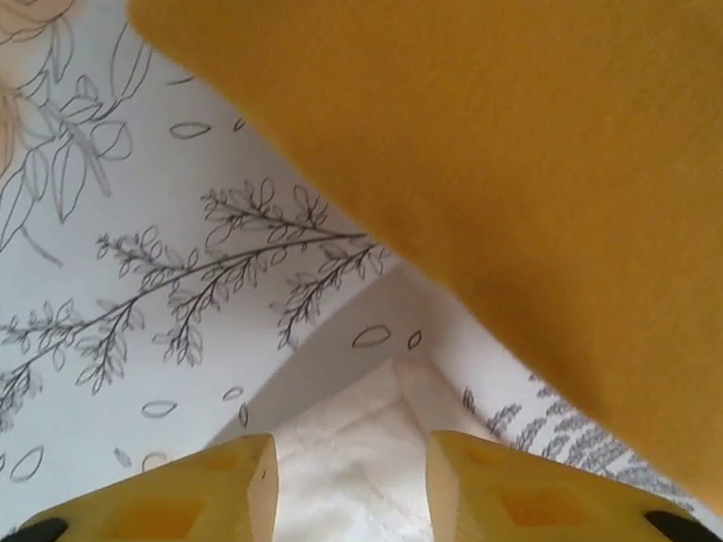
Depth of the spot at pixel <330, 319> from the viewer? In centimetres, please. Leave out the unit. 11.6
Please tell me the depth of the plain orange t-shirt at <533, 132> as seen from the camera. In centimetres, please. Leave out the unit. 6.5
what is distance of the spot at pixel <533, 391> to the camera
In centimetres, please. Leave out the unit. 11.6
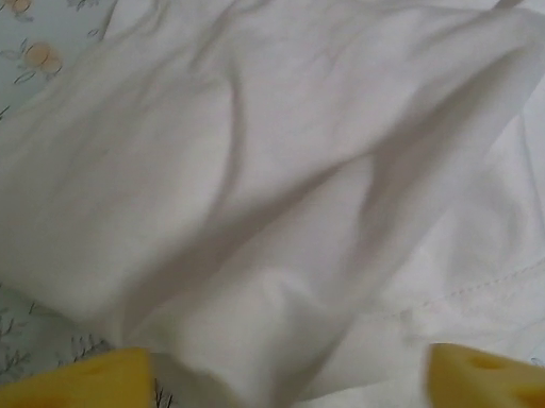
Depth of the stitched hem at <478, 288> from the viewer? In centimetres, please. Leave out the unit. 15.8
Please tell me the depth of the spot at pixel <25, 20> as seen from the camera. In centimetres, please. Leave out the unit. 20.4
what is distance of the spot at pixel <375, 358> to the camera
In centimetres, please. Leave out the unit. 15.8
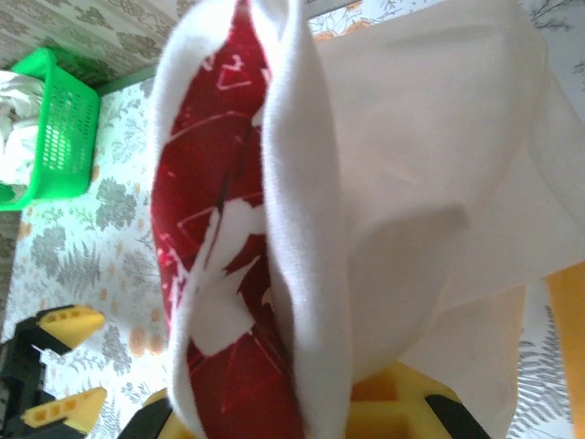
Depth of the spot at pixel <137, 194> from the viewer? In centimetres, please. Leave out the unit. 53.0
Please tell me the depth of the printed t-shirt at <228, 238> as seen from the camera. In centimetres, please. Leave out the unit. 6.5
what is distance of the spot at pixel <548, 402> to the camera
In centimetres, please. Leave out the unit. 22.7
